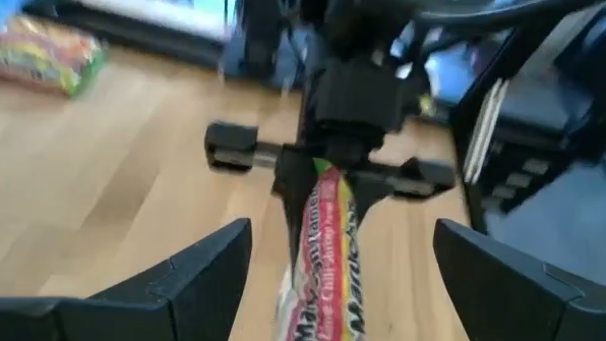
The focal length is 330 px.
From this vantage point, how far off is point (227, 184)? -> I'd estimate 43.0 cm.
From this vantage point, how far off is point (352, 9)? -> I'd estimate 21.2 cm.
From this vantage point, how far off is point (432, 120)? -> I'd estimate 59.3 cm.
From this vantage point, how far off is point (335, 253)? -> I'd estimate 18.3 cm.
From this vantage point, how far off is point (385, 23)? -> I'd estimate 21.0 cm.
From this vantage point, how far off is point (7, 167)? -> I'd estimate 38.6 cm.
